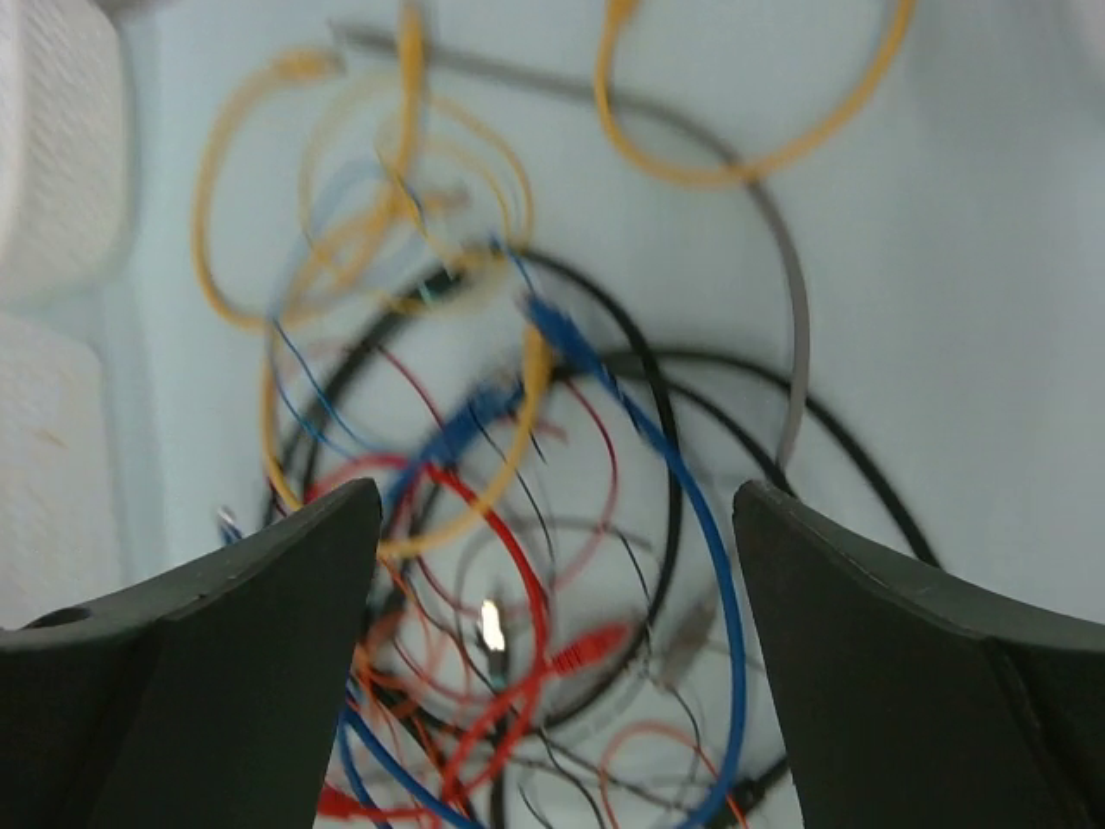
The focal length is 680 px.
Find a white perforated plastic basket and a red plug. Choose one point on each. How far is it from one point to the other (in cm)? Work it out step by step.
White perforated plastic basket: pixel (63, 116), depth ≈ 39.6 cm
Red plug: pixel (599, 643), depth ≈ 30.8 cm
Offset across the image ≈ 42.1 cm
Depth offset = 39.6 − 30.8 = 8.8 cm
Distance = √(offset across the image² + depth offset²) = √(42.1² + 8.8²) = 43.0 cm
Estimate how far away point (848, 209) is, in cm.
27.9
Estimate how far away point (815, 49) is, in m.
0.285
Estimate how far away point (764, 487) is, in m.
0.134
